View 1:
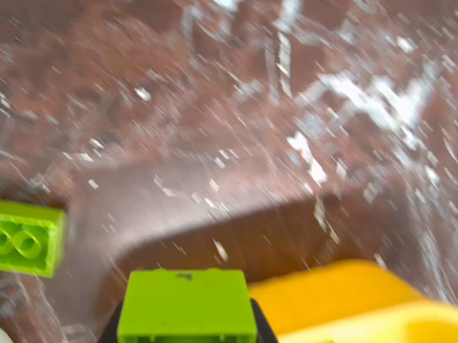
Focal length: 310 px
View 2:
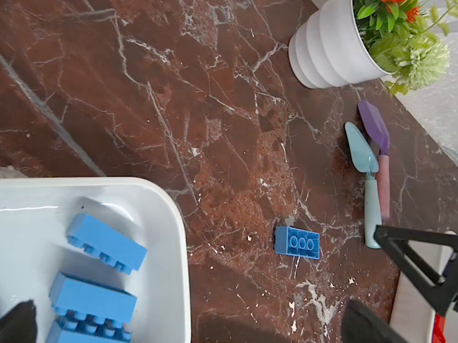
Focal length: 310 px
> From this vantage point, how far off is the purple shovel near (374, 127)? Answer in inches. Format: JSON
{"estimate_in": 23.0}
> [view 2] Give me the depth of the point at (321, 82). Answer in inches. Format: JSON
{"estimate_in": 18.6}
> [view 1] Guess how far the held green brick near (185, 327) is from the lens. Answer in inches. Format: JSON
{"estimate_in": 2.8}
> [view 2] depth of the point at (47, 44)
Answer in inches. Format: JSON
{"estimate_in": 10.2}
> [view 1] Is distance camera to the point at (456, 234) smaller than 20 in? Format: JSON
{"estimate": true}
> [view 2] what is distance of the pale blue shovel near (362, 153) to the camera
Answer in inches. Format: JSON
{"estimate_in": 21.4}
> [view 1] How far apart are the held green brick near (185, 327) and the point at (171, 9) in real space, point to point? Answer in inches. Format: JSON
{"estimate_in": 6.5}
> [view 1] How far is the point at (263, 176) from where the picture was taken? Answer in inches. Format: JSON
{"estimate_in": 8.4}
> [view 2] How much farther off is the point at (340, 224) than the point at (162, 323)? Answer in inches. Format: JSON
{"estimate_in": 9.7}
